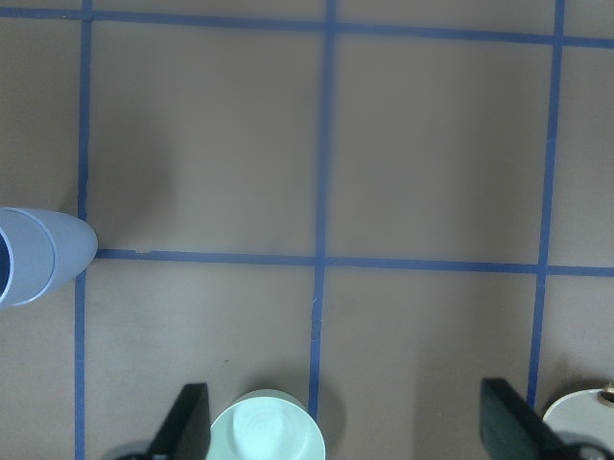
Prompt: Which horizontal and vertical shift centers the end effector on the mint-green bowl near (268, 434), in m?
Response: left 0.056, down 0.191

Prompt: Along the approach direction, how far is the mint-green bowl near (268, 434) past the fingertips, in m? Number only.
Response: 0.291

